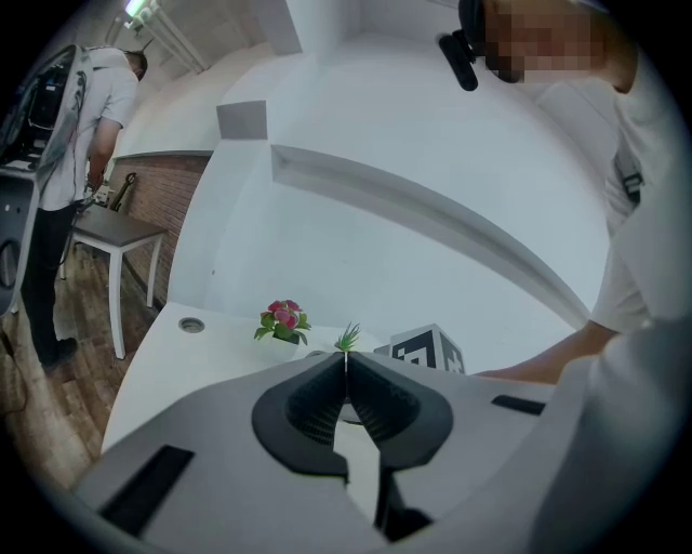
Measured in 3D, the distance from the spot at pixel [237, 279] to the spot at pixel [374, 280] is 0.811 m.
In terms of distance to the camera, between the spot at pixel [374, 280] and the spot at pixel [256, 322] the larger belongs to the spot at pixel [374, 280].
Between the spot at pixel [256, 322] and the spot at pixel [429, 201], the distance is 0.916 m.
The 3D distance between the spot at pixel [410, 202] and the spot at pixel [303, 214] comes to 0.574 m.
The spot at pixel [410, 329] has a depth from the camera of 0.812 m.
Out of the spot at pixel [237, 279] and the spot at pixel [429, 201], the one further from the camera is the spot at pixel [237, 279].
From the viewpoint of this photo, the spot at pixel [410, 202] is 0.786 m away.
